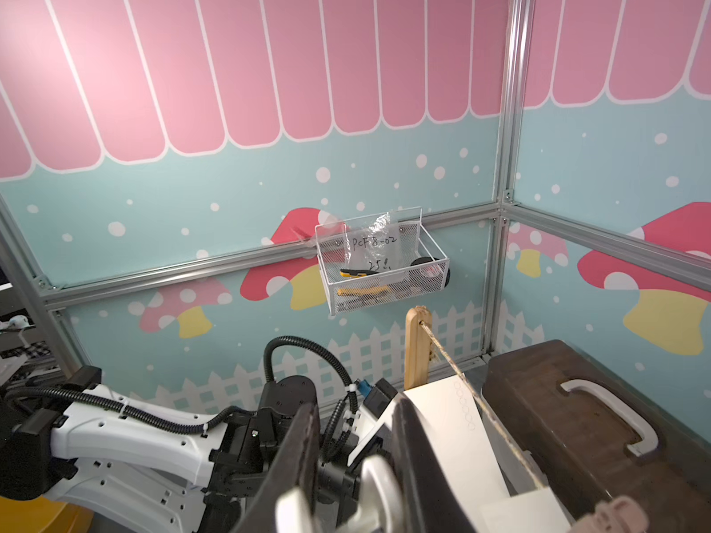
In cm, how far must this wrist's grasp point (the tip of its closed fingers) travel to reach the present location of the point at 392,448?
2.1

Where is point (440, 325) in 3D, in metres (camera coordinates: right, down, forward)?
(0.248, 0.159, 0.885)

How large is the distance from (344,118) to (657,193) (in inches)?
21.45

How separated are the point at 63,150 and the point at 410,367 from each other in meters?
0.645

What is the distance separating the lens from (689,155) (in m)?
0.437

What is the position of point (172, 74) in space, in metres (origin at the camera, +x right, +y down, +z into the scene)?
(-0.313, -0.306, 0.494)

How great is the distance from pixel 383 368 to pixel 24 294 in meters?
0.797

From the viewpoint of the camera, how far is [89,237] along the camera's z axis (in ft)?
1.784

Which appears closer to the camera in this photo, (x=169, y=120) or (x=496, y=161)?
(x=169, y=120)

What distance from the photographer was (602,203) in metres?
0.560

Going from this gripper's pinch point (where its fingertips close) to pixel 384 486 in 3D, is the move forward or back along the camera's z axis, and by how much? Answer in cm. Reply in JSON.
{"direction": "back", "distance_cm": 2.7}

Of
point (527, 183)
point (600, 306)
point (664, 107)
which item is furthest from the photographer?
point (527, 183)

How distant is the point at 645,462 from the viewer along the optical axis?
1.352ft

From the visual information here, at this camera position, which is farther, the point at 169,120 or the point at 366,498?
the point at 169,120

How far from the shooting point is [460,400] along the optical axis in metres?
0.340

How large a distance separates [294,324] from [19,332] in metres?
0.603

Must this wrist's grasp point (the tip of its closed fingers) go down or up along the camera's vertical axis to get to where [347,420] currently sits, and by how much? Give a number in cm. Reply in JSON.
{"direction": "down", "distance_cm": 12.6}

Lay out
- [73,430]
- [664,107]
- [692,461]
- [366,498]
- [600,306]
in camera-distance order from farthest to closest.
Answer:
1. [600,306]
2. [664,107]
3. [692,461]
4. [73,430]
5. [366,498]

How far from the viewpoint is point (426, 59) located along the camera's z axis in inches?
23.87

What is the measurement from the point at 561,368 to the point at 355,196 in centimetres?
50.6

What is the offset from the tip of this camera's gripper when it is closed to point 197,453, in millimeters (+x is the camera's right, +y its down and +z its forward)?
(-184, 156, 253)

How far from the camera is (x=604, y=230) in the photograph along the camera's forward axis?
1.814ft

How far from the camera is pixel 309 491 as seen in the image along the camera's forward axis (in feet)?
0.218

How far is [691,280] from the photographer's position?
0.432 m

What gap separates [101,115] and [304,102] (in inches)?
13.53

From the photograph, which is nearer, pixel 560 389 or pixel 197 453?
pixel 197 453

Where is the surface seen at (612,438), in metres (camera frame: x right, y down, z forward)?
(0.368, 0.230, 0.443)
